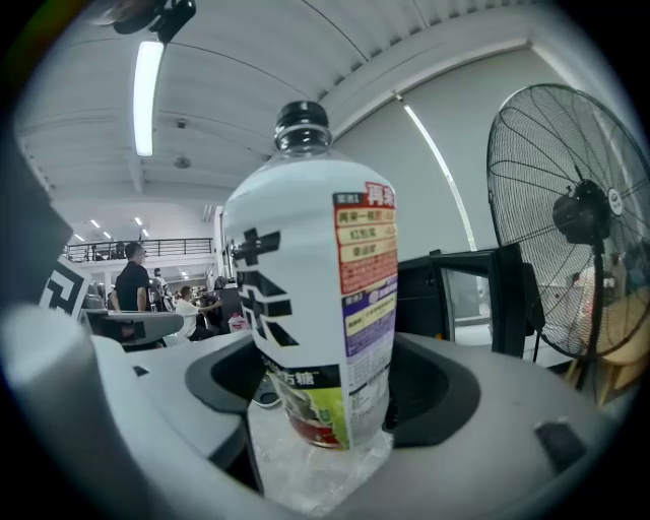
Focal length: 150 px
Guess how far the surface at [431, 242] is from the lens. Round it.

1.1 m

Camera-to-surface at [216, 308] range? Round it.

2.4 m

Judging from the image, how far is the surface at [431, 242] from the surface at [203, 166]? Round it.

3.0 m

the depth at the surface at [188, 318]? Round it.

1.8 m

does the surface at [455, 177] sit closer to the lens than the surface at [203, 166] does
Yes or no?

Yes

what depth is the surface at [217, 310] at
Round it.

2.4 m

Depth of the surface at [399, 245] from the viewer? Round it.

1.2 m

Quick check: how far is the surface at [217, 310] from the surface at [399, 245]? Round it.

3.0 m

